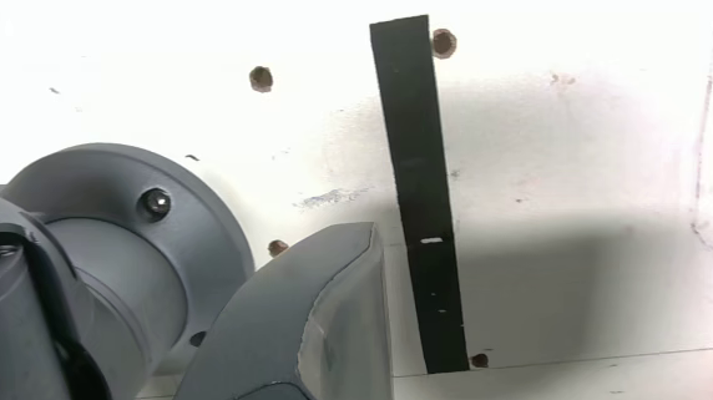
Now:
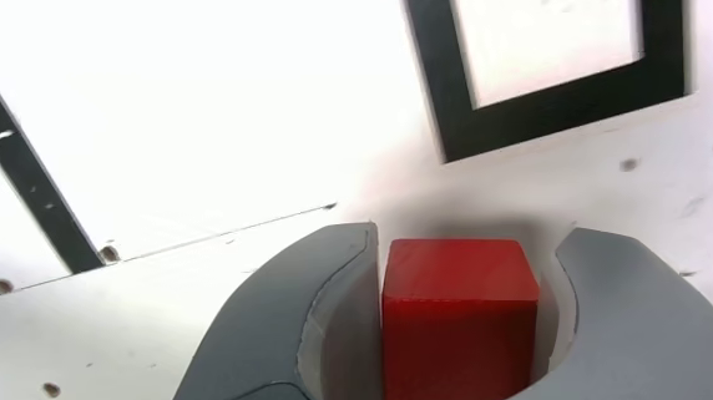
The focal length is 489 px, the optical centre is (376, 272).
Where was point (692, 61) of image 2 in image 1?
out of view
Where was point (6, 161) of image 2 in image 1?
[415, 266]
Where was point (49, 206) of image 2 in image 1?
[441, 310]
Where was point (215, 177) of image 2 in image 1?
[633, 308]
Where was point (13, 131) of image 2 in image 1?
[444, 238]
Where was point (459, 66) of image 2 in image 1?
out of view
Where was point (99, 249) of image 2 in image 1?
[470, 356]
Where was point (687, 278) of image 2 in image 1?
out of view
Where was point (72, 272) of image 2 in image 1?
[429, 372]
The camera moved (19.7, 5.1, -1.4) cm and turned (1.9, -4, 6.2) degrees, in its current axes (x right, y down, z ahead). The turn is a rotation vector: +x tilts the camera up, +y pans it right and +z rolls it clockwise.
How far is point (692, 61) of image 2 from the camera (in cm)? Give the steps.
Match in image 1: out of view, so can't triangulate
Depth by eye ≈ 18.1 cm
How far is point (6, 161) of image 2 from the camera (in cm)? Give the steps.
Match in image 1: (415, 266)
Lens distortion: small
Corrected for the turn = (415, 266) rotated by (-1.9, 4, -6.2) degrees = (450, 276)
Shift in x = 450 − 6 = 444 px
Pixels from centre = 450 − 376 = 74 px
Depth = (focal length × move right − pixels from centre × move ahead) / shift = (489 × 19.7 − 74 × (-1.4)) / 444 = (9633.3 − (-103.6)) / 444 = 9736.9 / 444 = 21.9 cm
